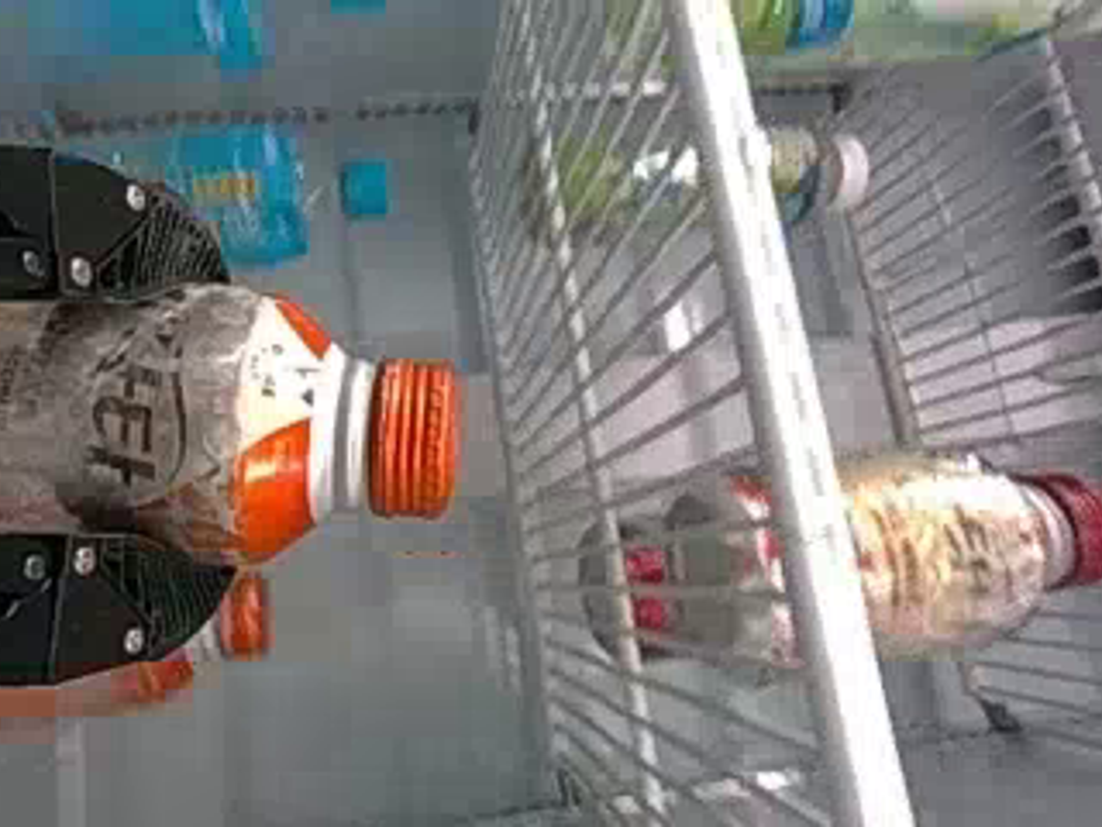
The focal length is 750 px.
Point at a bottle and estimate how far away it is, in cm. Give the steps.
Position in the image: (173, 418)
Opposite edges: (149, 301), (149, 535)
Size in the image = 535 - 301 = 234 px
True size: about 4.3 cm
Depth = focal length * true size / size in the image = 750 * 4.3 / 234 = 13.8 cm
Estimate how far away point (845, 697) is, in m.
0.150
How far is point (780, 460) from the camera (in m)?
0.161
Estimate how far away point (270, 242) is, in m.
0.363
